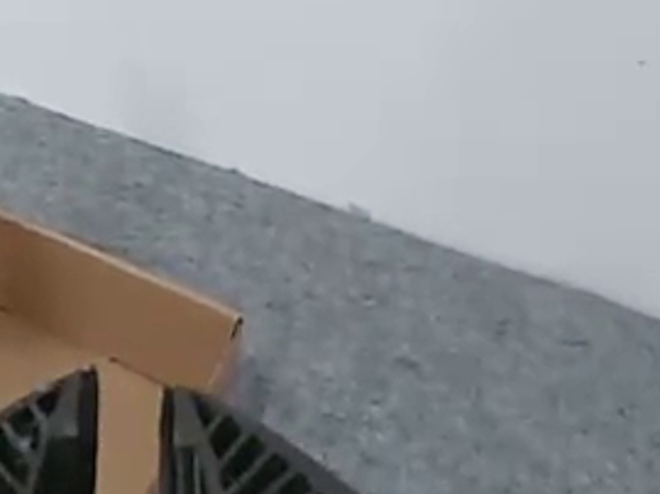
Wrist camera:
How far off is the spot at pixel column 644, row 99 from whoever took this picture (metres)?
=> The range from the camera to the spot at pixel column 644, row 99 is 0.539 m.
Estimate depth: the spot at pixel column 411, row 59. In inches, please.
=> The distance from the camera to the spot at pixel column 411, row 59 is 21.7 in.
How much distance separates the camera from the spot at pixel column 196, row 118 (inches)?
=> The spot at pixel column 196, row 118 appears at a camera distance of 23.5 in.
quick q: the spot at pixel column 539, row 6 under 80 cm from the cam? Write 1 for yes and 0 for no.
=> 1
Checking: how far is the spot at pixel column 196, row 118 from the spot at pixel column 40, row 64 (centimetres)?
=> As the crow flies, the spot at pixel column 196, row 118 to the spot at pixel column 40, row 64 is 9.3 cm.
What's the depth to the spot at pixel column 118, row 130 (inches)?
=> From the lens, the spot at pixel column 118, row 130 is about 24.0 in away.
